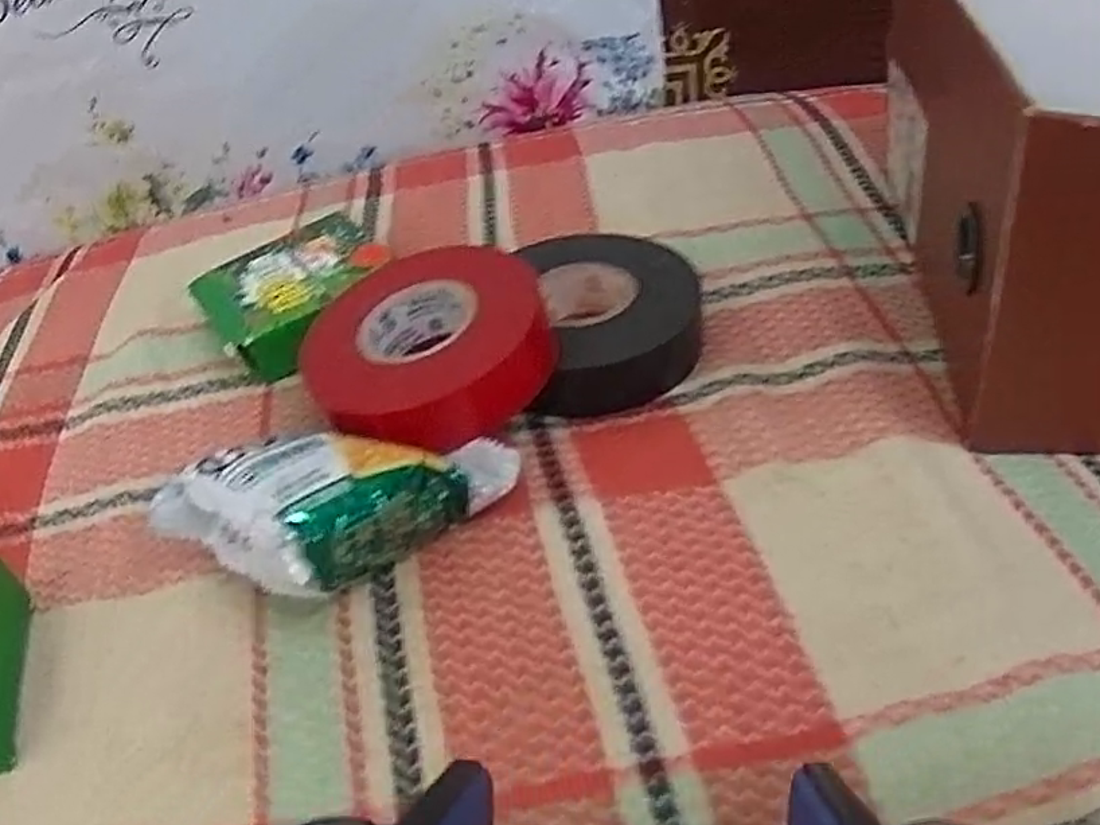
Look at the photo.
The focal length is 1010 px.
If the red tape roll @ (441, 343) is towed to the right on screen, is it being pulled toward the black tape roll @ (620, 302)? yes
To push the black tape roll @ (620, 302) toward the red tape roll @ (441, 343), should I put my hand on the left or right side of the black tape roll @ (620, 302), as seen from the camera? right
